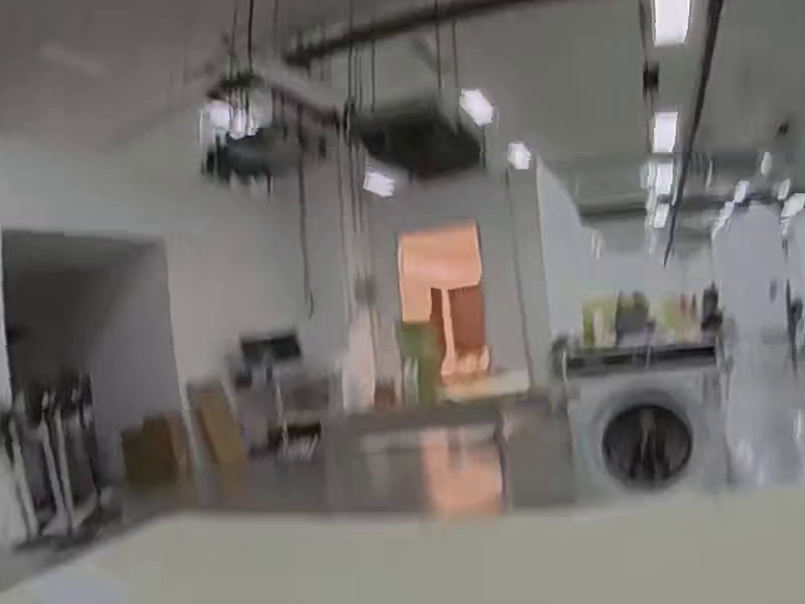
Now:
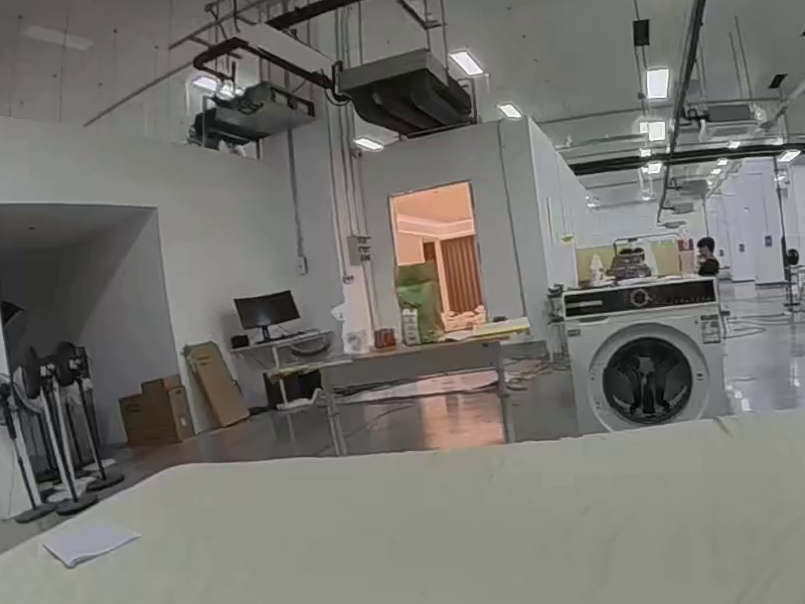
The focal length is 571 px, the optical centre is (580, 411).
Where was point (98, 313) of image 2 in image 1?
[102, 344]
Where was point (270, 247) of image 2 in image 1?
[277, 285]
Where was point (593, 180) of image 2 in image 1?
[599, 225]
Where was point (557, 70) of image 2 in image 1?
[567, 117]
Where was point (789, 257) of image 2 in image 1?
[793, 307]
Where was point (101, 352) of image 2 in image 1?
[104, 383]
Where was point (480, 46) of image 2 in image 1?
[491, 89]
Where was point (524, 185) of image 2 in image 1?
[531, 229]
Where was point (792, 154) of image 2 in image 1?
[797, 202]
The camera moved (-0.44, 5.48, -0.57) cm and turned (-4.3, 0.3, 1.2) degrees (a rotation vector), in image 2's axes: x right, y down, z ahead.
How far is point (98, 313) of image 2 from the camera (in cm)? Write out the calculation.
Same point in image 1: (102, 344)
Lens distortion: too large to triangulate
Estimated depth ≈ 467.9 cm
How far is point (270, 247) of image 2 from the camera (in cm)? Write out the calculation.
Same point in image 1: (277, 285)
Lens distortion: too large to triangulate
Estimated depth ≈ 607.6 cm
